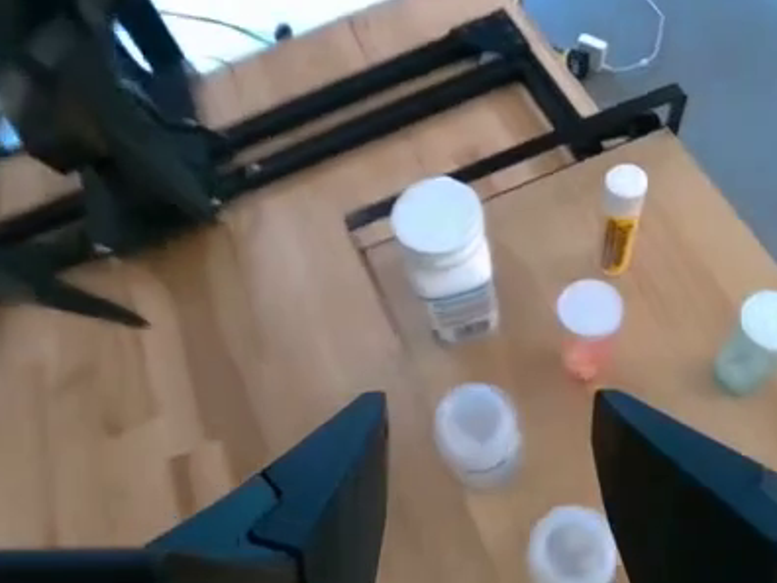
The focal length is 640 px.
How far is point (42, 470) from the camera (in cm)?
48.9
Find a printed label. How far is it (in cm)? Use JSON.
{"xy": [460, 313], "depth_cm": 30.1}
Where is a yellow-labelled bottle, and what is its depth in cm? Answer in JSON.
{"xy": [626, 181], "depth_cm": 27.9}
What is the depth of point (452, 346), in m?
0.329
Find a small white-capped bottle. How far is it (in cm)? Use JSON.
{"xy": [438, 211], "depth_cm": 27.0}
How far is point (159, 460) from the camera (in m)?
0.480
